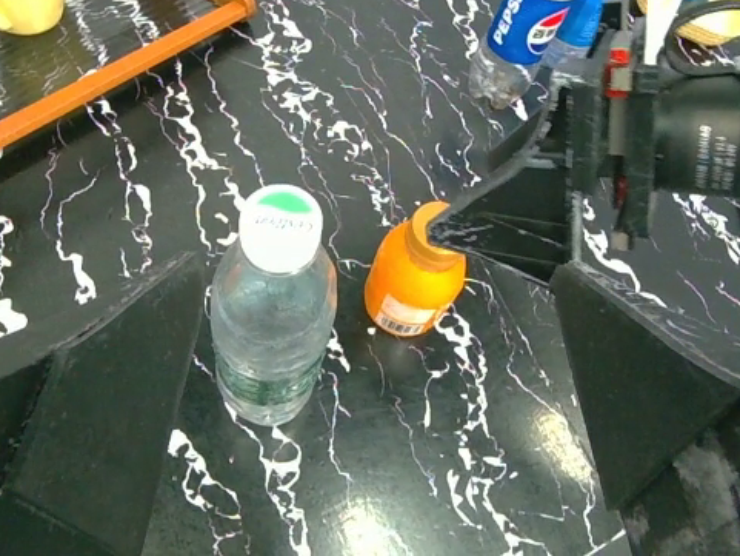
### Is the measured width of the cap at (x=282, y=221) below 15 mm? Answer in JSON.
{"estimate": false}

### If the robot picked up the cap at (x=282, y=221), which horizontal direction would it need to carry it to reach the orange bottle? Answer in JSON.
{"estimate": "right"}

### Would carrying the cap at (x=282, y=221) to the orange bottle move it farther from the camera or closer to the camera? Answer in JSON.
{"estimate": "farther"}

